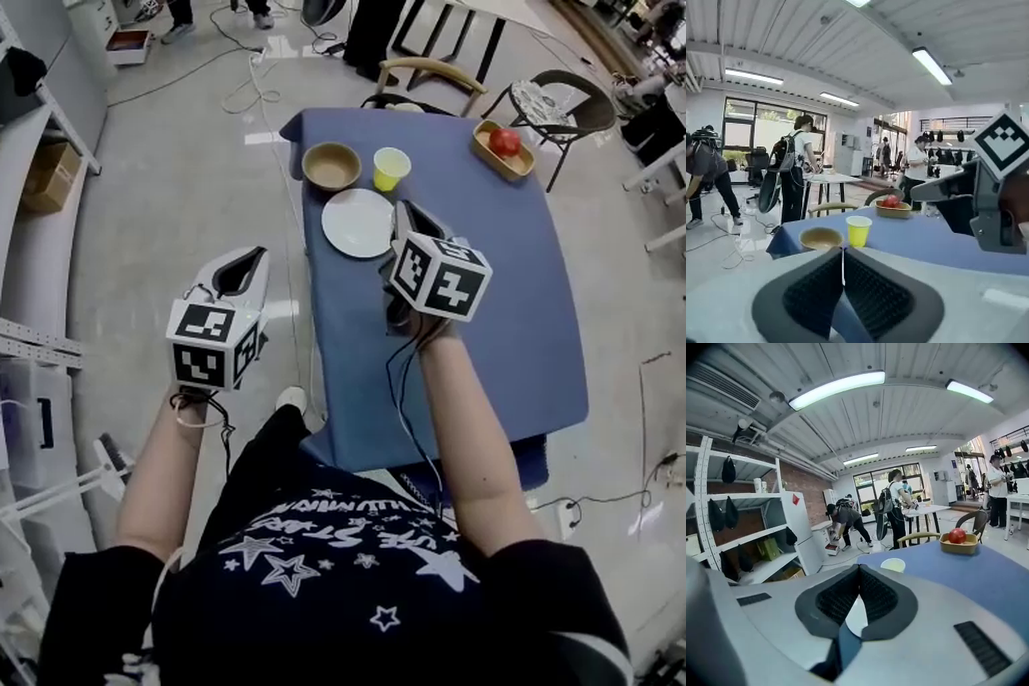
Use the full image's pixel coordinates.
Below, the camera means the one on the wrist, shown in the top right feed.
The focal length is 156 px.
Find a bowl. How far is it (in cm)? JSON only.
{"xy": [820, 240], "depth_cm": 42.7}
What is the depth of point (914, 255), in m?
0.395
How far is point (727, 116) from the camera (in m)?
3.848
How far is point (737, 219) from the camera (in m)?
1.952
